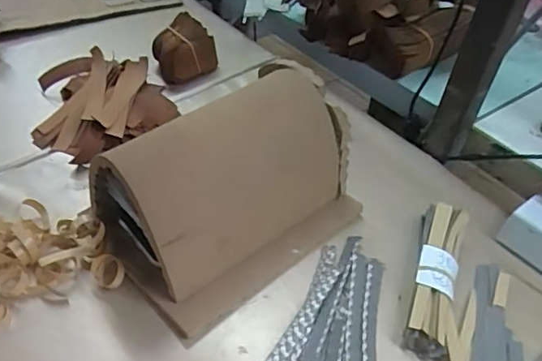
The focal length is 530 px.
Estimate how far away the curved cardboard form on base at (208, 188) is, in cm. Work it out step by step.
Endpoints: (125, 272), (340, 109)
Real size ≈ 22.5 cm
Size in the image = √((340 - 125)² + (272 - 109)²) = 270 px
Depth = focal length · real size / size in the image = 530 · 22.5 / 270 = 44.2 cm
